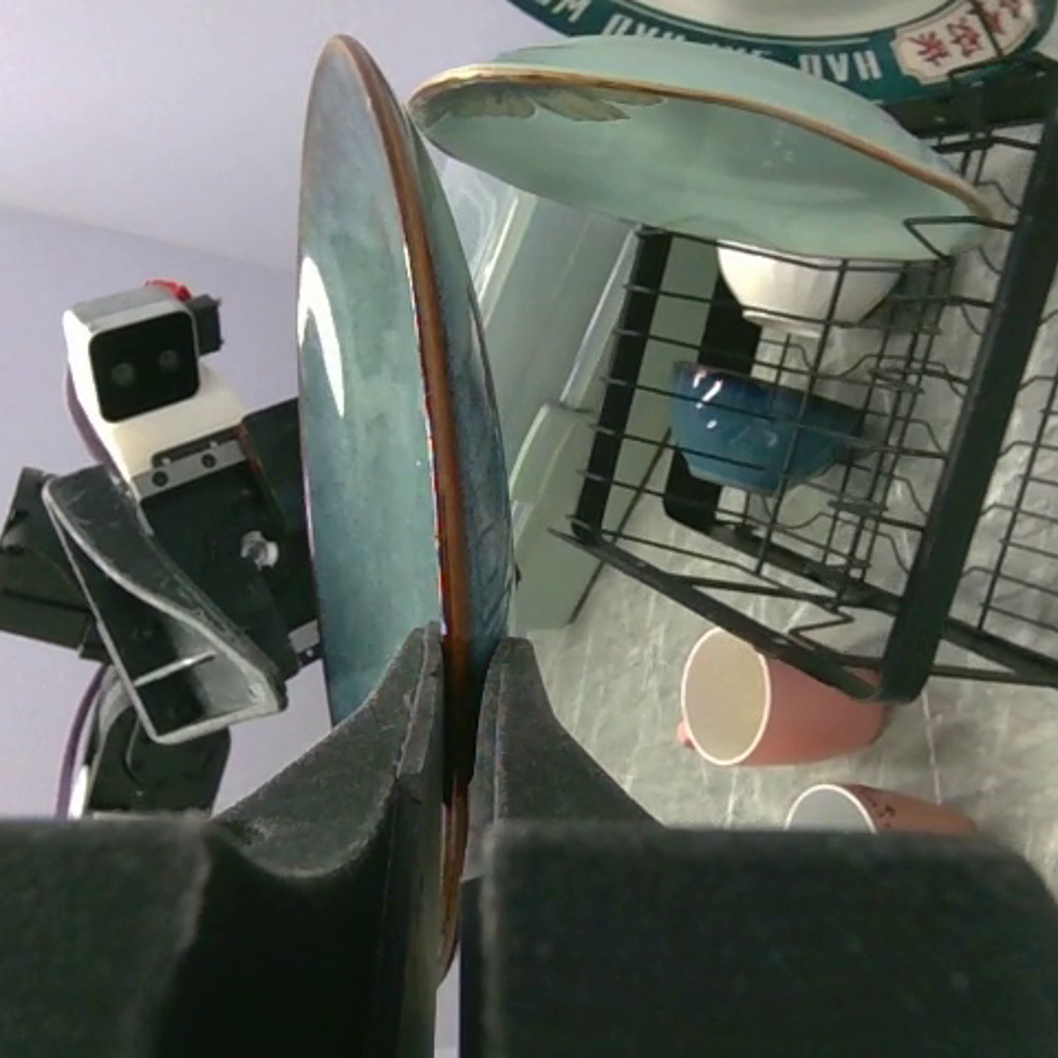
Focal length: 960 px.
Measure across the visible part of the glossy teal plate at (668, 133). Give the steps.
True size ~ 16.3 cm
Opposite edges: (423, 85), (980, 197)
Size in pixels = sqrt((980 - 423)**2 + (197 - 85)**2) = 568 px
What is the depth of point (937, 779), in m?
0.55
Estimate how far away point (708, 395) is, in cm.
60.1
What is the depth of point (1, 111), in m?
0.83
